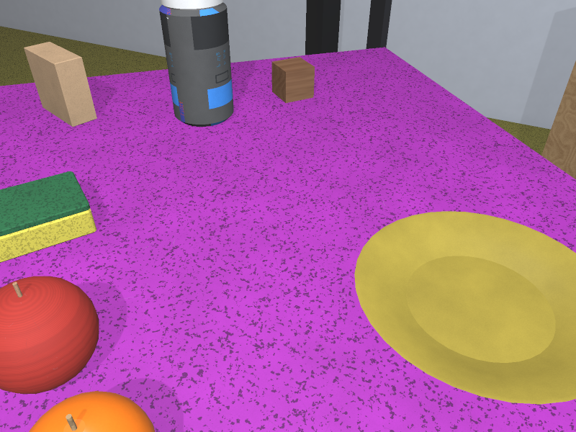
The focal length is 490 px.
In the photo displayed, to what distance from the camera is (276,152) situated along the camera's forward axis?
562mm

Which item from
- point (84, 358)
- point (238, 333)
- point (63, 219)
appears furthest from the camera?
point (63, 219)

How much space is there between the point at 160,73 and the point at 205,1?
10.00 inches

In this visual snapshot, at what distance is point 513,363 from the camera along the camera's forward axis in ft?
1.073

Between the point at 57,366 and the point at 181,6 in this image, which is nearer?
the point at 57,366

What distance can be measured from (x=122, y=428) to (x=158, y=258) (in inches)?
7.67

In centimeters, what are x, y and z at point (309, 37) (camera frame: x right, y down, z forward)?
(10.9, -88.2, 241.6)

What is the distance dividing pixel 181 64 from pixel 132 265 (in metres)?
0.264

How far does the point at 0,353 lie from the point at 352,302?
0.235 m

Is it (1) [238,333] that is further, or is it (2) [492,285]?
(2) [492,285]

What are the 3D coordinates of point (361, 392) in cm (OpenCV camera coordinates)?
(4.7, 11.3, 31.4)

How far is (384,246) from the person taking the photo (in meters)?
0.404

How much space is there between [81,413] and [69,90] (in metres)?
0.459

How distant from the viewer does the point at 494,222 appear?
42.7cm

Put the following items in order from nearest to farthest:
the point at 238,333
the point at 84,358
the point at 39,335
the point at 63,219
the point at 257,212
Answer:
the point at 39,335 < the point at 84,358 < the point at 238,333 < the point at 63,219 < the point at 257,212

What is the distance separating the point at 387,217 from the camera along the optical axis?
0.464 m

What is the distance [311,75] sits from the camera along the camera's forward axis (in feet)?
2.184

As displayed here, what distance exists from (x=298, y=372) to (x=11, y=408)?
18.1 centimetres

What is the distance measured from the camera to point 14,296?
0.288m

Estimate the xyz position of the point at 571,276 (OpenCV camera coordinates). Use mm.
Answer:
(220, 47, 380)

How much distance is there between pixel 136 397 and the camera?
0.310m

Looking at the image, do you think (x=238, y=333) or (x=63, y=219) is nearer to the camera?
(x=238, y=333)

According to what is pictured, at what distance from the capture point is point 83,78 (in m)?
0.593
